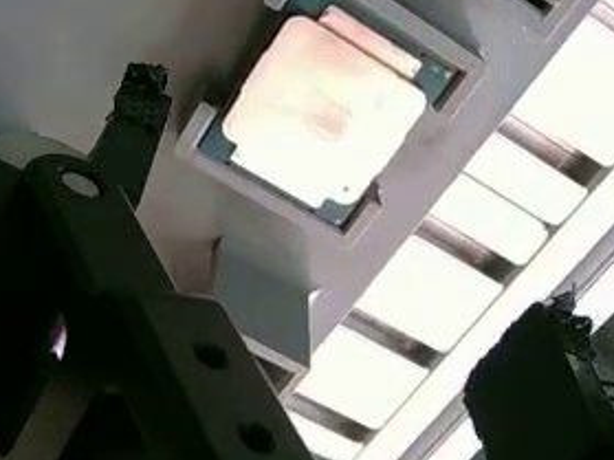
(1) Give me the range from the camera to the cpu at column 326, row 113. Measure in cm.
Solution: 22.8 cm
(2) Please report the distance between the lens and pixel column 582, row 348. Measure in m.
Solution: 0.142 m
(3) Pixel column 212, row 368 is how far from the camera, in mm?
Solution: 87 mm
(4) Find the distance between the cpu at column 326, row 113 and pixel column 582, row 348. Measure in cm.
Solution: 10.7 cm
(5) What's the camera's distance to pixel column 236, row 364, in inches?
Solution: 3.4 in
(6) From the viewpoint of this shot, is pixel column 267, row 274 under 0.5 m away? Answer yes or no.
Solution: yes
